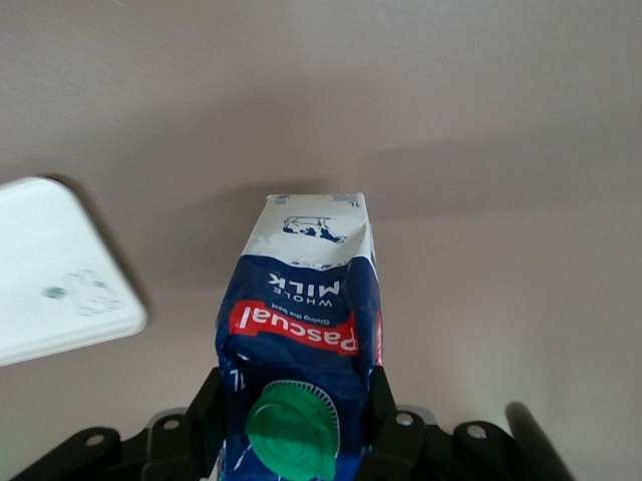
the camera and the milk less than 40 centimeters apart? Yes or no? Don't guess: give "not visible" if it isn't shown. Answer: yes
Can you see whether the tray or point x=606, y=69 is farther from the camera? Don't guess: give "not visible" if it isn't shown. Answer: the tray
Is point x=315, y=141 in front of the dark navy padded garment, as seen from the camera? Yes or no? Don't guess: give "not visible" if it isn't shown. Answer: not visible
